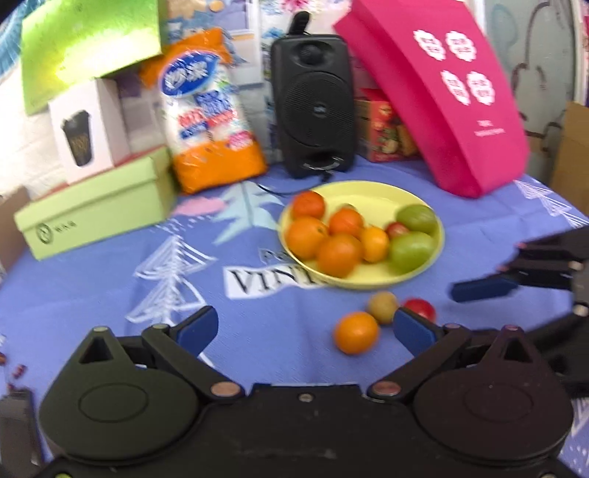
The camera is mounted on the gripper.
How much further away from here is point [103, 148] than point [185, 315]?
0.090 m

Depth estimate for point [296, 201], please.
0.327 m

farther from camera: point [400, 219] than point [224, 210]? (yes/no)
no

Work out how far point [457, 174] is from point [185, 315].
0.398 m

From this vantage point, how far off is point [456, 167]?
0.356 m

